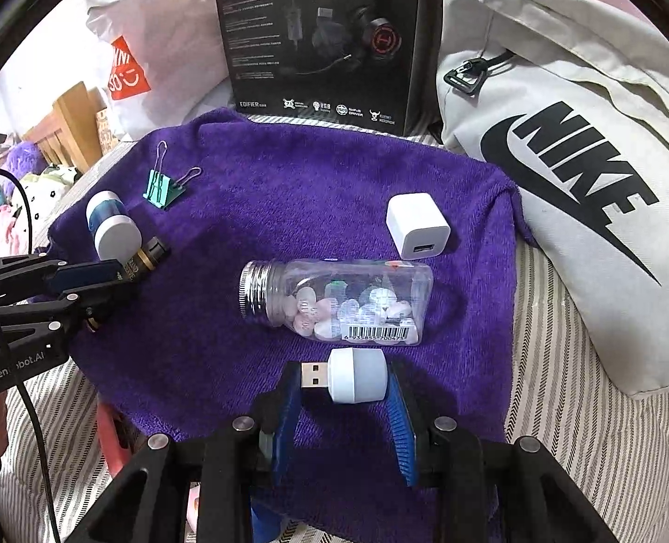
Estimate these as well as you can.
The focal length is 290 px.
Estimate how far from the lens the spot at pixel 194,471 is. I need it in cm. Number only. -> 5.7
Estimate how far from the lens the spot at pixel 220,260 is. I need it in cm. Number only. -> 16.5
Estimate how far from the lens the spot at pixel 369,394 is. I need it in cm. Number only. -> 10.4
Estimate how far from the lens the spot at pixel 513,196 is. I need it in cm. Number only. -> 14.6
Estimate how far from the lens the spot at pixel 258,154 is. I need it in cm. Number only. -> 21.4
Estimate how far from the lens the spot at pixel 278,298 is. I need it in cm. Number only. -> 11.6
